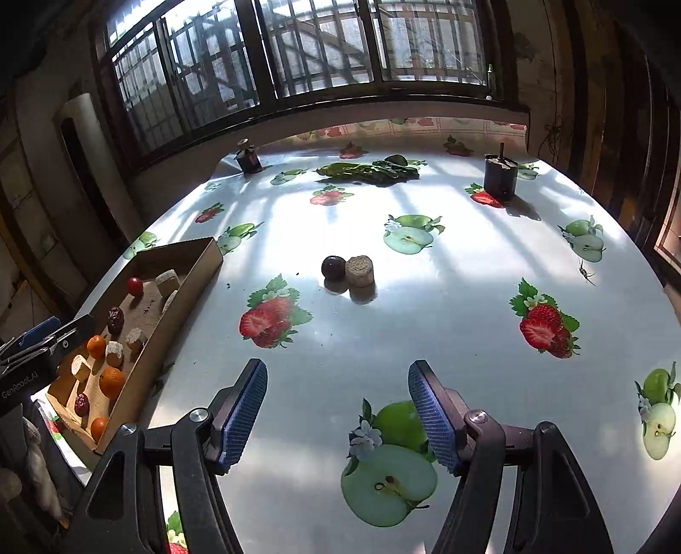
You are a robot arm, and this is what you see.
Estimate the true distance between the pale chunk @ (359, 269) and the table @ (447, 307). Measure in mm. No need to be exact.

89 mm

Depth to the table @ (447, 307), please. Measure in mm. No need to be exact.

221 mm

Does the camera see the surface at (288, 462) from a shorter distance than the dark plum @ (333, 267)?

yes

Please report the distance between the lens and the surface at (505, 382). Measure in mm. No need to be exact.

160 mm

If I drew a straight line from the surface at (495, 225) to the dark plum @ (333, 267), how long would it be? Measure in mm. No need to be exact.

228 mm

How far into the scene is the pale chunk @ (359, 269), counting from the camera? Measure in mm. No need to be exact.

248 mm

